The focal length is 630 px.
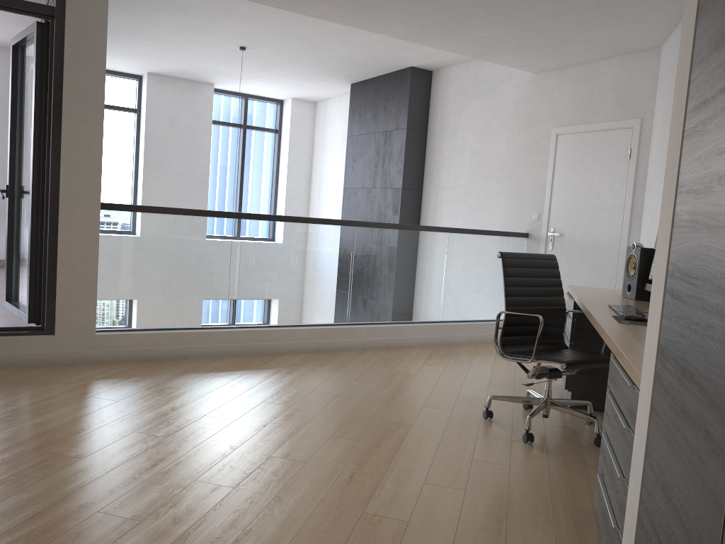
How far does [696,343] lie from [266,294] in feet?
13.2

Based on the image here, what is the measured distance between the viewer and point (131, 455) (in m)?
2.80

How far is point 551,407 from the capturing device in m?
3.61

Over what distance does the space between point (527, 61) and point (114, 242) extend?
13.2 ft

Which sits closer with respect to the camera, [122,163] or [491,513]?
[491,513]

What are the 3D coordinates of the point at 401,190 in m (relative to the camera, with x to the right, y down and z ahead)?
(0.49, -1.00, 7.76)

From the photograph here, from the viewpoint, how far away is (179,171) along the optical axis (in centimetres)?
955

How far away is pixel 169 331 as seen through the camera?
4.60m

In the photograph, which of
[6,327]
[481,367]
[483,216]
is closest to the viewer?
[6,327]

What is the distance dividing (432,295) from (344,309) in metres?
0.94

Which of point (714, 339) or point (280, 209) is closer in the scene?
point (714, 339)

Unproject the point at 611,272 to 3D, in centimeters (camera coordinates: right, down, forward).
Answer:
(218, 0, 550)

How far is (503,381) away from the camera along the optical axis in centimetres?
466

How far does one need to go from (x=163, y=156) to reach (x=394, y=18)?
18.2 ft

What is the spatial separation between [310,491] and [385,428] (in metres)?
0.91

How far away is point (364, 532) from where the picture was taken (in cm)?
227

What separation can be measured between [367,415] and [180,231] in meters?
2.02

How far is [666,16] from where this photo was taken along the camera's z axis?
443 centimetres

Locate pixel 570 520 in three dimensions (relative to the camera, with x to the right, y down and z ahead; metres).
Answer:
(0.82, 0.98, 2.49)

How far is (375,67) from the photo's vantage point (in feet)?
25.7

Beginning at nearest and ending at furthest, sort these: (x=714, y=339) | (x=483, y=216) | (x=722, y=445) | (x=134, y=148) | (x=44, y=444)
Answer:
(x=722, y=445) < (x=714, y=339) < (x=44, y=444) < (x=483, y=216) < (x=134, y=148)

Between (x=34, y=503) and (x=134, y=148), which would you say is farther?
(x=134, y=148)

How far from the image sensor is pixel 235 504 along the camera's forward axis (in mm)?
2409
